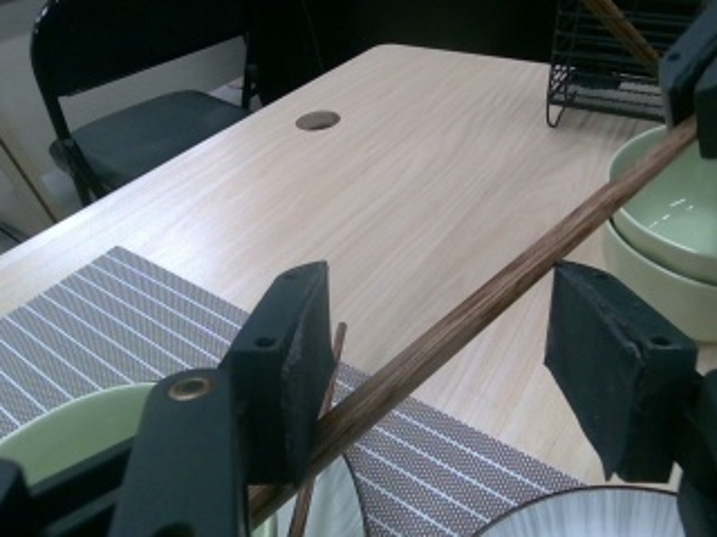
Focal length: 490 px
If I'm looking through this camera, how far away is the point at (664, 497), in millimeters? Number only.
169

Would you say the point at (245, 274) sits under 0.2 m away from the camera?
No.

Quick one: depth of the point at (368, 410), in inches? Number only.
3.2

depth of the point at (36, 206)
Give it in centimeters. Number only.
142.8

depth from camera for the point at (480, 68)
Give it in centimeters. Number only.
60.5

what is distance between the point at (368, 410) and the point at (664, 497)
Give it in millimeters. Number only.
154

